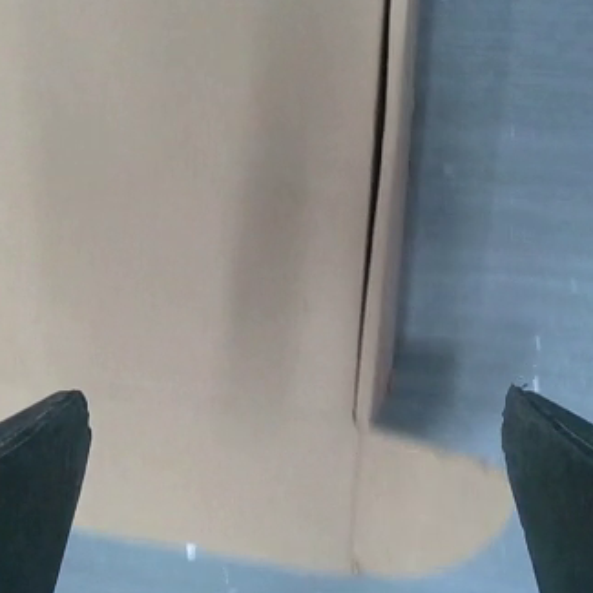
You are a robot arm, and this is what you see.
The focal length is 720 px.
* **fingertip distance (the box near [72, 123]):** 144 mm
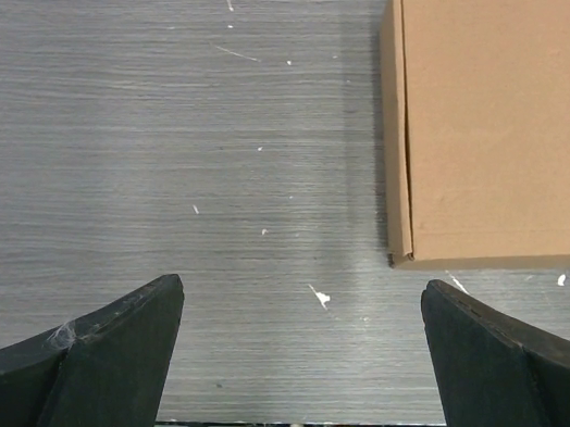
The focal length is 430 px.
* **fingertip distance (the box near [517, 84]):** 219 mm
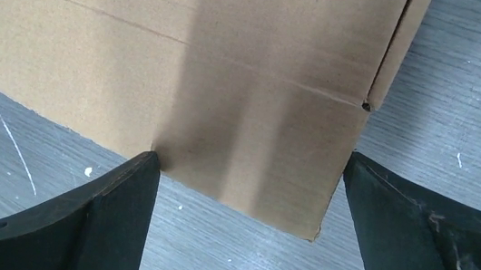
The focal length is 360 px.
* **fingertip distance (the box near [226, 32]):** 53 mm
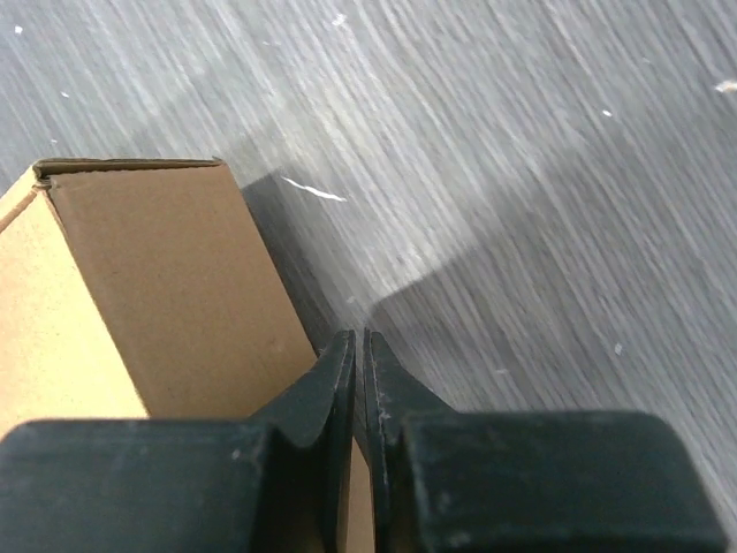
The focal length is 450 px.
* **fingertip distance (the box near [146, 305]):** 64 mm
